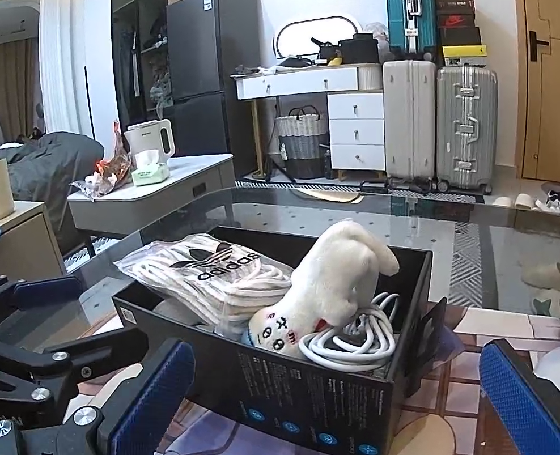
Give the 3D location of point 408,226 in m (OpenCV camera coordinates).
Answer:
(0.177, -0.002, 0.457)

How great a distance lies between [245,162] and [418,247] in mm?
2283

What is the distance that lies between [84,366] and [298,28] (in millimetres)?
2638

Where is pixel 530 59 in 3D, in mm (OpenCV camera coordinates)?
(1582, -1159, 1661)

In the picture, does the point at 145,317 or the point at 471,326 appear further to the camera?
the point at 471,326

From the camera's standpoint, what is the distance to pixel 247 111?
248.9 centimetres

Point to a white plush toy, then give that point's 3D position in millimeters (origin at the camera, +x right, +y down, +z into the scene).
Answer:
[331, 290], at (24, 30, 162)

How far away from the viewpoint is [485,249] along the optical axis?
14.65 inches

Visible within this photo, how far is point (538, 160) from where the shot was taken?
6.208ft

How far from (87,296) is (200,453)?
27.4cm

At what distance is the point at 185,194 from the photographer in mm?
1286

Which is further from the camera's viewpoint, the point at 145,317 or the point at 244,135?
the point at 244,135

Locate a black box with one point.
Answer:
(321, 398)

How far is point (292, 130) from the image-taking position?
2.273 meters

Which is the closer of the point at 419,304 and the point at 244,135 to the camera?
the point at 419,304

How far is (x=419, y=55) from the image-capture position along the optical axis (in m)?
1.700

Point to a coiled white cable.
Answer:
(354, 335)

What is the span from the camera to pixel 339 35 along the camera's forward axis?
214.2 cm

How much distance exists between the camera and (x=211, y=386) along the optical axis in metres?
0.184

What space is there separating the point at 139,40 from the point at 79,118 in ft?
3.945
